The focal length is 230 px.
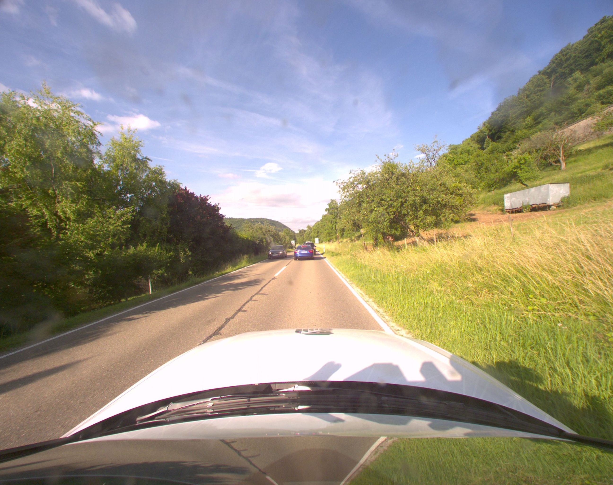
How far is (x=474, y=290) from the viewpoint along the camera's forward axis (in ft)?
17.1

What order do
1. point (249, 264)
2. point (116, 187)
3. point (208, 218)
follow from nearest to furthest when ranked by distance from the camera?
point (116, 187)
point (249, 264)
point (208, 218)

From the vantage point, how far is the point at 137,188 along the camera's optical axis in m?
13.3

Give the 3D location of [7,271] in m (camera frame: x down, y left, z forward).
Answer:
(0.65, 6.59, 4.98)

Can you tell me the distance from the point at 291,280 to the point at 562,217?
21.0 m

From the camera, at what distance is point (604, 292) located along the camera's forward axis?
304 centimetres

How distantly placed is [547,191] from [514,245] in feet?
80.8

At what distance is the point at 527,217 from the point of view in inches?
847

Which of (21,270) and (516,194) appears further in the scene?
(516,194)

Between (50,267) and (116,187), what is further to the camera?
(116,187)

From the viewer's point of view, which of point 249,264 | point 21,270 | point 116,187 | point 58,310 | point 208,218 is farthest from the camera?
point 208,218

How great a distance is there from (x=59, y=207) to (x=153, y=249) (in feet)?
15.0

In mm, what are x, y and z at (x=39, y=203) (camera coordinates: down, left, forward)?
(-1940, 14294, 12101)

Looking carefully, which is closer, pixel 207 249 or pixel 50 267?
pixel 50 267

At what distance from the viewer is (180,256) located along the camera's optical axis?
15.1m

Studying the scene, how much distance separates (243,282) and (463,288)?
7.39 m

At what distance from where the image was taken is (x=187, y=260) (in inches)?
636

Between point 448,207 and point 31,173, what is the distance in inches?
847

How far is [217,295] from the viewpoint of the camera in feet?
22.9

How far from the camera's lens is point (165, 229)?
15.4m

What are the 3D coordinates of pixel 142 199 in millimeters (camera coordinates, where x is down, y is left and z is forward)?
(-2691, 11067, 15028)

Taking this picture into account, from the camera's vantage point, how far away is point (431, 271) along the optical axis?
7.04m

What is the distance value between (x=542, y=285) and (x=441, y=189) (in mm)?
10518
